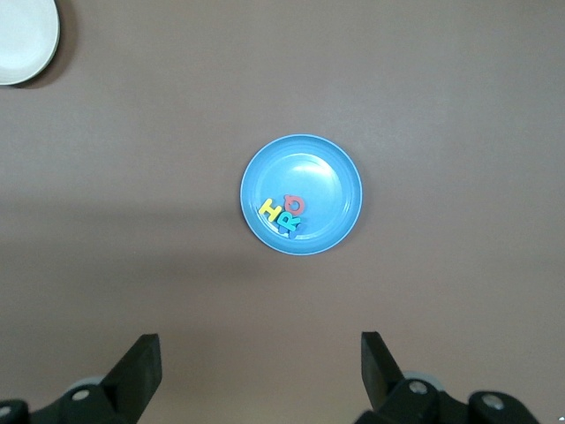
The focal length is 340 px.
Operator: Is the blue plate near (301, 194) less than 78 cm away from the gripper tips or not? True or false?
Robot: True
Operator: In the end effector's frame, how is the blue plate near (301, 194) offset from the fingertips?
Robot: 4.3 cm to the right, 4.3 cm up, 41.7 cm forward
